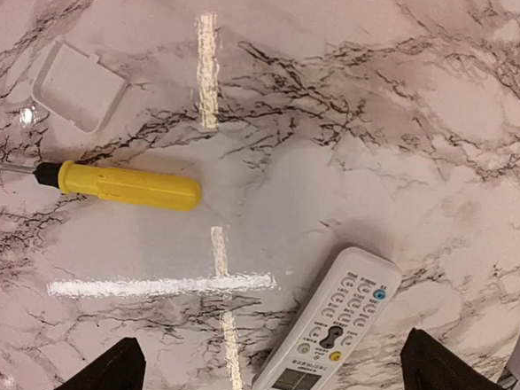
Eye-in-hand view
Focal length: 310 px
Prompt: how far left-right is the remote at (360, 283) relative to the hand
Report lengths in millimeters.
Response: 52 millimetres right

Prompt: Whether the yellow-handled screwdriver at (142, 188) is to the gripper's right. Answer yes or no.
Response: No

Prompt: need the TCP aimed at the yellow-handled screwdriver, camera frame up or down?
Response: Up

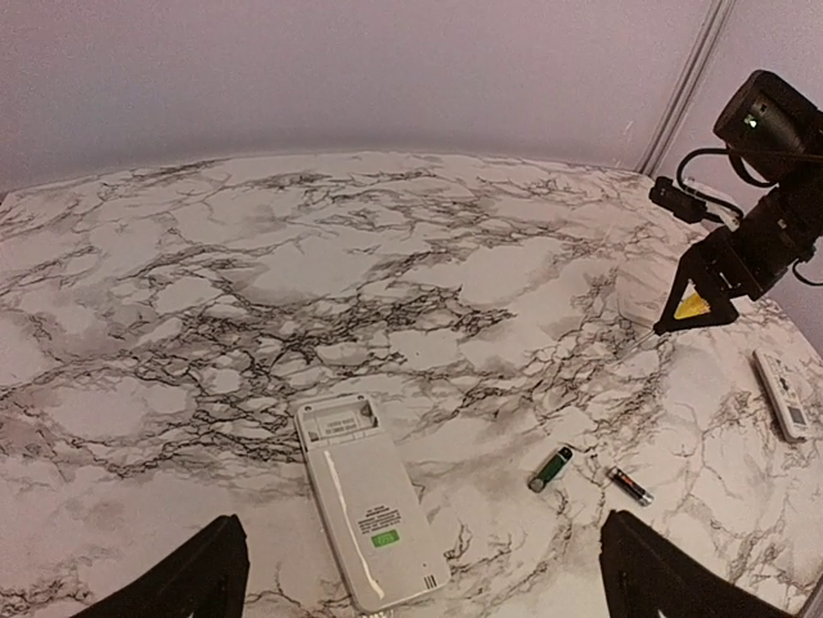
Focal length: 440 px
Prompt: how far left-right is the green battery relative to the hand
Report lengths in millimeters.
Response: 99 millimetres right

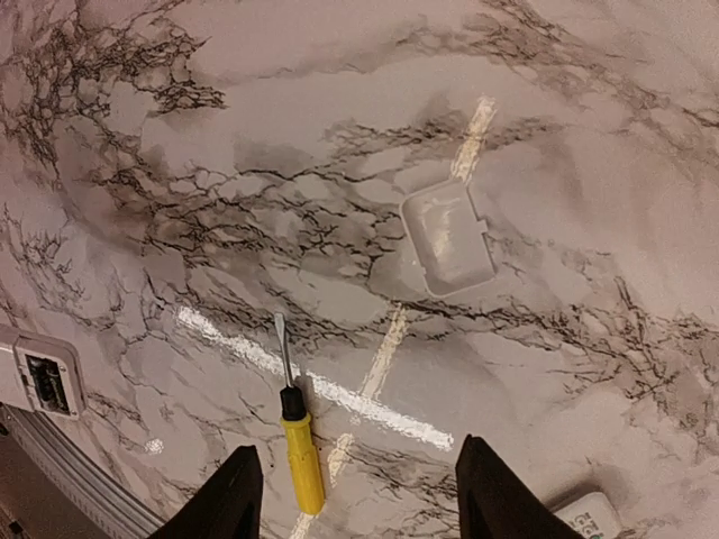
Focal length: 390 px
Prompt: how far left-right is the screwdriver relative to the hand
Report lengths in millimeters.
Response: 35 millimetres left

